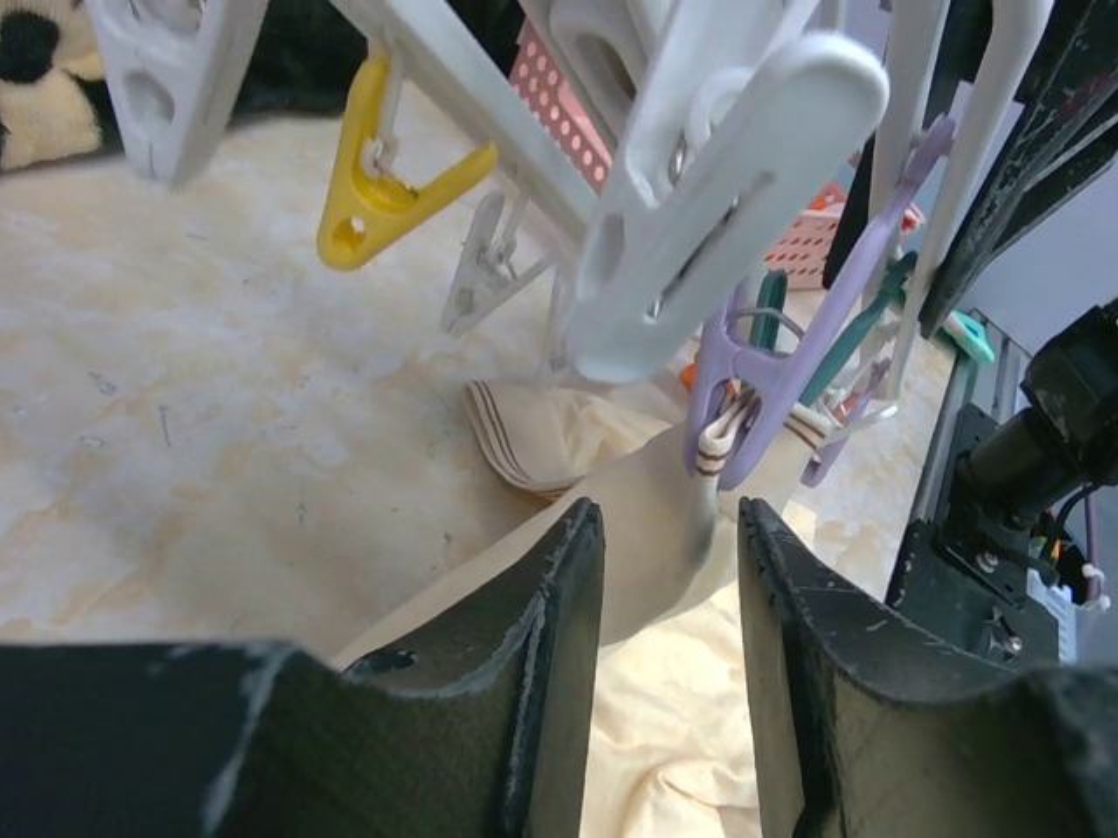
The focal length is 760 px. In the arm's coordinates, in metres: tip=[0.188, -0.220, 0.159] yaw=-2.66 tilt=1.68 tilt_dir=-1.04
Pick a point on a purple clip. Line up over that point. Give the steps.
Purple clip: pixel (778, 374)
Going straight down, the gripper lands at: (627, 569)
Error right in the image ~ 0.008 m
Error up in the image ~ 0.015 m
Image right, in the arm's axes = (cos(yaw), sin(yaw)) = (cos(-2.66), sin(-2.66)) = (-0.886, -0.463)
Image up, in the arm's axes = (-sin(yaw), cos(yaw)) = (0.463, -0.886)
Move = error right * image right + error up * image up = 0.008 * (-0.886, -0.463) + 0.015 * (0.463, -0.886) = (0.000, -0.017) m
New position = tip + move = (0.188, -0.220) + (0.000, -0.017) = (0.188, -0.237) m
Distance to move = sqrt(0.000**2 + (-0.017)**2) = 0.017 m
Lined up already (within 0.02 m)? 0.017 < 0.02, so yes
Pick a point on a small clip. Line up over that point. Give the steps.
Small clip: pixel (376, 208)
Going straight down, the gripper lands at: (627, 569)
Error right in the image ~ -0.076 m
Error up in the image ~ 0.076 m
Image right, in the arm's axes = (cos(yaw), sin(yaw)) = (cos(-2.66), sin(-2.66)) = (-0.886, -0.463)
Image up, in the arm's axes = (-sin(yaw), cos(yaw)) = (0.463, -0.886)
Move = error right * image right + error up * image up = -0.076 * (-0.886, -0.463) + 0.076 * (0.463, -0.886) = (0.103, -0.032) m
New position = tip + move = (0.188, -0.220) + (0.103, -0.032) = (0.291, -0.252) m
Distance to move = sqrt(0.103**2 + (-0.032)**2) = 0.108 m
Lined up already (within 0.02 m)? 0.108 >= 0.02, so no
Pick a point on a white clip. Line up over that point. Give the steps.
White clip: pixel (175, 44)
Going straight down, the gripper lands at: (627, 569)
Error right in the image ~ -0.111 m
Error up in the image ~ 0.045 m
Image right, in the arm's axes = (cos(yaw), sin(yaw)) = (cos(-2.66), sin(-2.66)) = (-0.886, -0.463)
Image up, in the arm's axes = (-sin(yaw), cos(yaw)) = (0.463, -0.886)
Move = error right * image right + error up * image up = -0.111 * (-0.886, -0.463) + 0.045 * (0.463, -0.886) = (0.119, 0.012) m
New position = tip + move = (0.188, -0.220) + (0.119, 0.012) = (0.307, -0.208) m
Distance to move = sqrt(0.119**2 + 0.012**2) = 0.120 m
Lined up already (within 0.02 m)? 0.120 >= 0.02, so no
